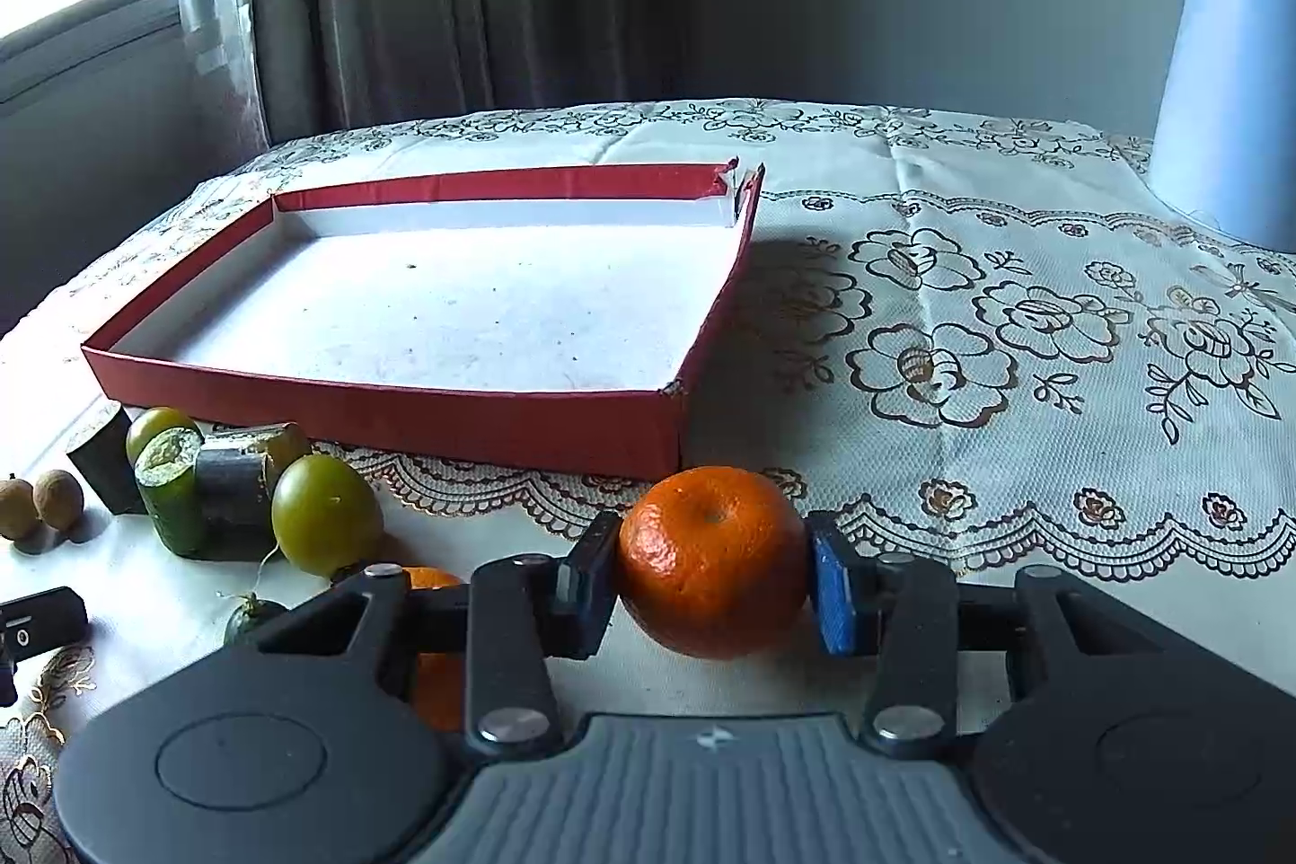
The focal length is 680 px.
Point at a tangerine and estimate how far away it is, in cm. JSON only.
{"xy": [716, 544], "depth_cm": 11.6}
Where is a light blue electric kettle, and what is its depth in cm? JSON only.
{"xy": [1249, 159], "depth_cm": 32.8}
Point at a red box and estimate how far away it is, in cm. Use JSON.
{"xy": [511, 317], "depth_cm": 28.8}
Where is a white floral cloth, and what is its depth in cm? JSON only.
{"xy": [975, 349], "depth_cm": 25.4}
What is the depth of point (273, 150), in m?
0.655
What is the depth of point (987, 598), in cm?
8.7
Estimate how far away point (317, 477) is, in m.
0.166
